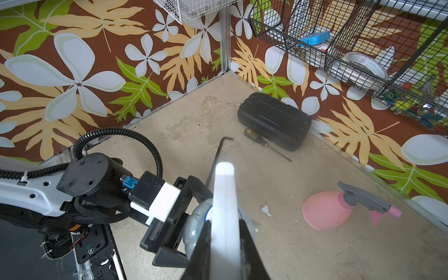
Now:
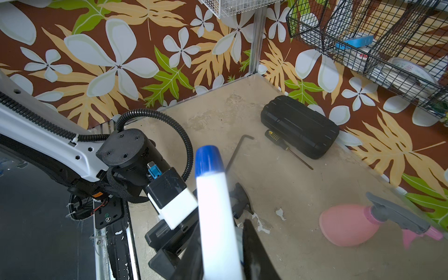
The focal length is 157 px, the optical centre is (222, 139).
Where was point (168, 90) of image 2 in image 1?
[139, 101]
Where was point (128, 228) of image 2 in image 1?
[114, 255]
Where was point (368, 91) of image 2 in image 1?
[332, 82]
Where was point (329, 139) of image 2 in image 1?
[303, 131]
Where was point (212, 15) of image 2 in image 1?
[174, 19]
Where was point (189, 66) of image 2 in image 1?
[158, 73]
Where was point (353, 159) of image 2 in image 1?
[326, 145]
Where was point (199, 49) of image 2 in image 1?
[166, 54]
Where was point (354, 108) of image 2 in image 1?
[322, 98]
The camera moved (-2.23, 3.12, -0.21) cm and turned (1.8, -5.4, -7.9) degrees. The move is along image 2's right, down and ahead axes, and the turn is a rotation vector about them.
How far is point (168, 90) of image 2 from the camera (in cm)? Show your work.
In image 1: (139, 101)
Lens distortion: small
Without the rotation = (139, 101) rotated by (-1.8, 5.4, 7.9) degrees = (163, 98)
Disparity in y = 98 - 90 = 8 px, too small to triangulate
Depth by eye ≈ 71.0 cm
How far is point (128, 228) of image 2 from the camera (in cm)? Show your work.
In image 1: (114, 255)
Lens distortion: small, but non-square pixels can throw off triangulation
Depth by eye ≈ 43.6 cm
